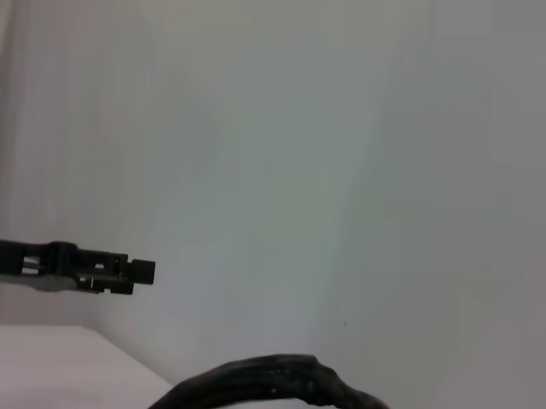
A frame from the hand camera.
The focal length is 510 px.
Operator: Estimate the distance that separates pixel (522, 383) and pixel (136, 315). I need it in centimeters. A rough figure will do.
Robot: 52
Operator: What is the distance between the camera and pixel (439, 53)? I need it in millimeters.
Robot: 467
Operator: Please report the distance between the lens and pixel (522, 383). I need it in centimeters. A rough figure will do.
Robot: 39
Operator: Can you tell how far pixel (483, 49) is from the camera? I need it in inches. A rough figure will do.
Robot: 17
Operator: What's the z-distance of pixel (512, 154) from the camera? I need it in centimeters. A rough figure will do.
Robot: 41
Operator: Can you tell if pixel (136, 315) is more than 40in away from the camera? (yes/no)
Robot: No
